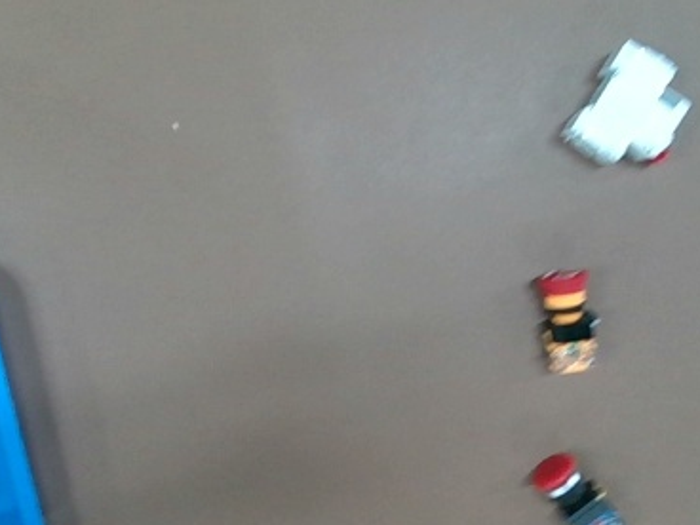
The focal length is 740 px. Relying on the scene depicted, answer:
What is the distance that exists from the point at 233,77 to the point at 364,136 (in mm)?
112

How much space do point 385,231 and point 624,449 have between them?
10.54 inches

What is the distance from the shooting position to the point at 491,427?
1.960ft

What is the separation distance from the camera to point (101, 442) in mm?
609

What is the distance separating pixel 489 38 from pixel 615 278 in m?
0.21

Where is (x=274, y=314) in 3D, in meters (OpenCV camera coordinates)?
(-0.061, 0.043, 0.600)

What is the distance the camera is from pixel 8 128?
1.961ft

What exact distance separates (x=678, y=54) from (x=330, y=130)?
0.27m

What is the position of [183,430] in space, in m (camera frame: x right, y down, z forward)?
(-0.139, 0.141, 0.606)

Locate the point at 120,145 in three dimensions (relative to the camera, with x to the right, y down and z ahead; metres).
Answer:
(-0.182, -0.092, 0.596)

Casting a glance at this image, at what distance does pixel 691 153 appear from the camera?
0.58 m

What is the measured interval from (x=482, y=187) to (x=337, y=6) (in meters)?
0.18

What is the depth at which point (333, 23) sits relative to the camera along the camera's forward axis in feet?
1.92

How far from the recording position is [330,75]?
0.59m

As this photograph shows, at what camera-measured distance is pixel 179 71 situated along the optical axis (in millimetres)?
592

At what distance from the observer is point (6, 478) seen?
0.61 metres

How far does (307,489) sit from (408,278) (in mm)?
196

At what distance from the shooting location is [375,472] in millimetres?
602
